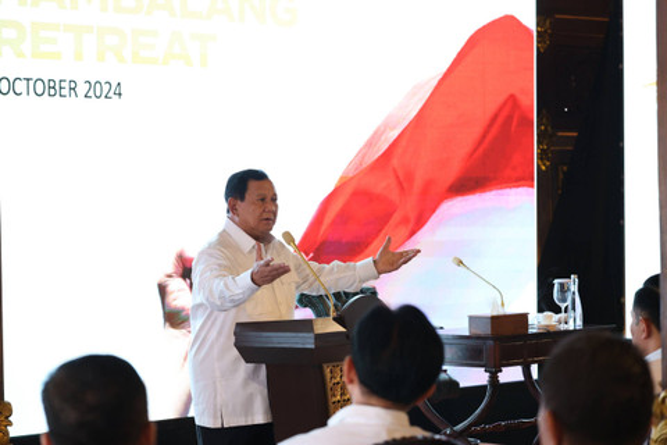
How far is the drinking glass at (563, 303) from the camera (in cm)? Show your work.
Opposite edges: (561, 278), (561, 324)
Physical span across the line of sight ≈ 23.1 cm
Apparent span = 324 − 278 = 46 px
Focal length ≈ 1930 px
Distance = focal length × physical span / apparent span = 1930 × 23.1 / 46 = 969.2 cm
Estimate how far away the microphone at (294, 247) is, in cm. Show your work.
Opposite edges: (285, 231), (336, 314)
Physical span across the line of sight ≈ 33.6 cm
Apparent span = √((336 − 285)² + (314 − 231)²) = 97 px
Distance = focal length × physical span / apparent span = 1930 × 33.6 / 97 = 668.5 cm
